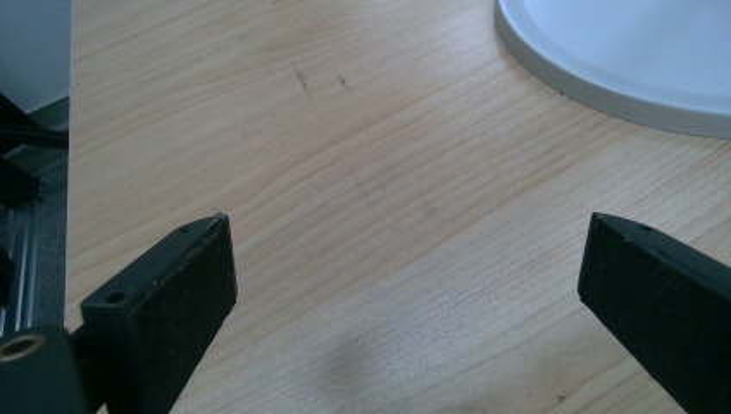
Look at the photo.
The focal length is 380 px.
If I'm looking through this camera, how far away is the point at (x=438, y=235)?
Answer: Measured from the camera, the point at (x=438, y=235) is 158 mm away.
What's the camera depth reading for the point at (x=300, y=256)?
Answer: The distance between the lens and the point at (x=300, y=256) is 166 mm.
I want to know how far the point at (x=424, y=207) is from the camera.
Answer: The point at (x=424, y=207) is at a depth of 166 mm.
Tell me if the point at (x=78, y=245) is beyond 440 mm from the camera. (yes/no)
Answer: No.
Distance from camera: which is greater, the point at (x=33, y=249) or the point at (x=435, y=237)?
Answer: Of the point at (x=33, y=249) and the point at (x=435, y=237), the camera is farther from the point at (x=33, y=249).
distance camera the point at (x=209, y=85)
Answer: Measured from the camera, the point at (x=209, y=85) is 244 mm away.
